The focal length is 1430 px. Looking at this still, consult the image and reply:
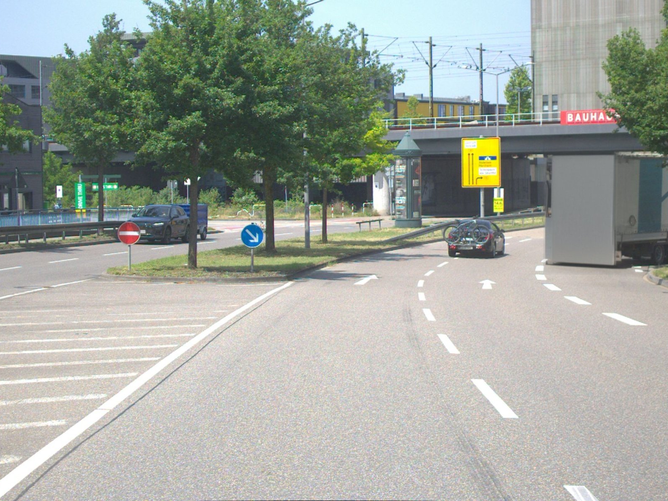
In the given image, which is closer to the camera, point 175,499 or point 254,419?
point 175,499

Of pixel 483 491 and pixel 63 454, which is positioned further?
pixel 63 454

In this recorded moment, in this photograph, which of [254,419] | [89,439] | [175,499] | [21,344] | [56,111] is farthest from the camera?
[56,111]

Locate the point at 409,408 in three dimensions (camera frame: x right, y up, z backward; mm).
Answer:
(643, -1336, -12233)

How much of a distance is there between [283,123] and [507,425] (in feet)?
84.5

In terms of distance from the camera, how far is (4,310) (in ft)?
77.6

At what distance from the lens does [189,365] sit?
50.6ft

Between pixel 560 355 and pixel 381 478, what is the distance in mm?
9173

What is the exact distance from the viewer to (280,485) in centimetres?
843

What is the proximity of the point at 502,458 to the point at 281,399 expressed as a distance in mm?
3492

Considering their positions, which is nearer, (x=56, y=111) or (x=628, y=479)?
(x=628, y=479)

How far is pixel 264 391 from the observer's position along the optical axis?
13168 millimetres

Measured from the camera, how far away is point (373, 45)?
5114 cm

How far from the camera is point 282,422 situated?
1119 cm

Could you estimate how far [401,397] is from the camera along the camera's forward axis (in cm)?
1302

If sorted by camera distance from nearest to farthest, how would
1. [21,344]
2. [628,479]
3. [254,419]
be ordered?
1. [628,479]
2. [254,419]
3. [21,344]

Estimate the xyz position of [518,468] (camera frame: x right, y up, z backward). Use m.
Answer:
(1.18, -1.39, -9.19)

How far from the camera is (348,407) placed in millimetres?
12148

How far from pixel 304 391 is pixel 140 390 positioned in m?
1.50

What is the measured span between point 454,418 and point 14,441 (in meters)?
3.61

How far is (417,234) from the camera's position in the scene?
216 feet

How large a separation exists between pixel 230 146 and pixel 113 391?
26.6 metres

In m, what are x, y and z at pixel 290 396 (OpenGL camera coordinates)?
(-0.39, -1.31, -12.90)
